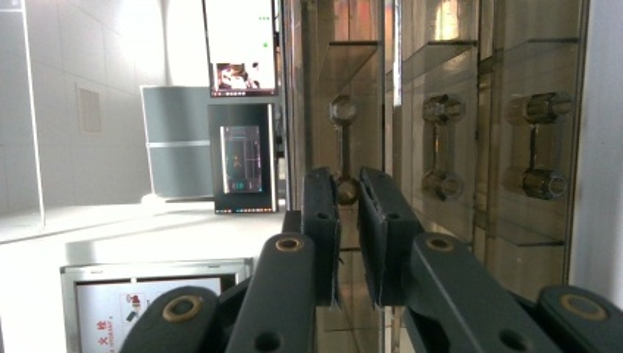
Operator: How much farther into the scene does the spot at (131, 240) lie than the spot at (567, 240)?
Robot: 130 centimeters
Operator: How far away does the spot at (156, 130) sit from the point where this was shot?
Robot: 190 centimeters
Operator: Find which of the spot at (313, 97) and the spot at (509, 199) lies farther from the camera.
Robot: the spot at (509, 199)
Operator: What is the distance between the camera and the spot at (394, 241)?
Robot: 8 centimeters
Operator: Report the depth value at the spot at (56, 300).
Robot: 140 centimeters
